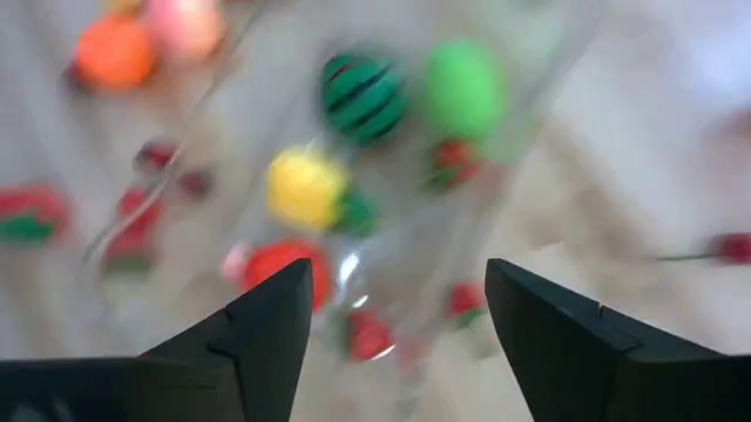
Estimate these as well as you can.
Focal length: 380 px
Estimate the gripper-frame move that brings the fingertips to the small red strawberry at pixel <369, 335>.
Left: 1.5 cm, down: 12.0 cm, forward: 12.2 cm.
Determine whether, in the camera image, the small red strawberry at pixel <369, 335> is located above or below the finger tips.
Below.
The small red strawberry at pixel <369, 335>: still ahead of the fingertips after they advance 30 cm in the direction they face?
No.
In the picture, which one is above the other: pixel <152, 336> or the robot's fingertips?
The robot's fingertips.
